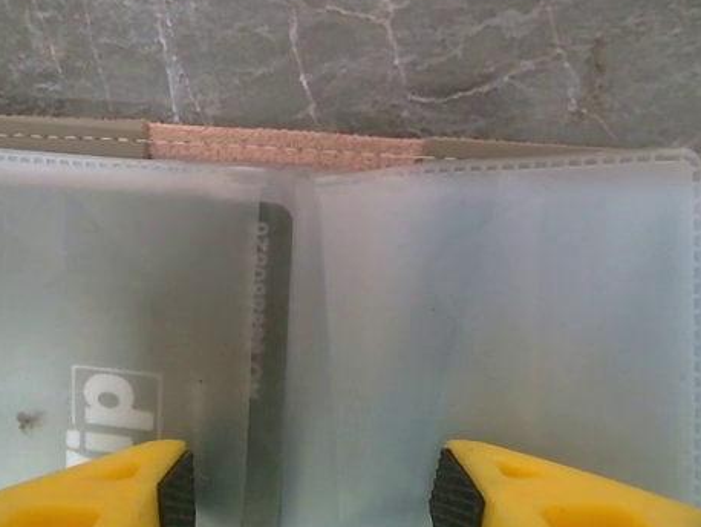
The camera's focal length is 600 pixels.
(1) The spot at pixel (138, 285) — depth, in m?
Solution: 0.091 m
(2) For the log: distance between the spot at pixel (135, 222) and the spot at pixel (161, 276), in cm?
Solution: 0.9 cm
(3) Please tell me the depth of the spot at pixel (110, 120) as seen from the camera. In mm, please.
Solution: 96 mm
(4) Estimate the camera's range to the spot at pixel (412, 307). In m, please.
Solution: 0.088 m
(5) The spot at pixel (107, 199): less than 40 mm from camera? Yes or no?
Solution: no
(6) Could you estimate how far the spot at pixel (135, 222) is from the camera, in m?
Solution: 0.090 m
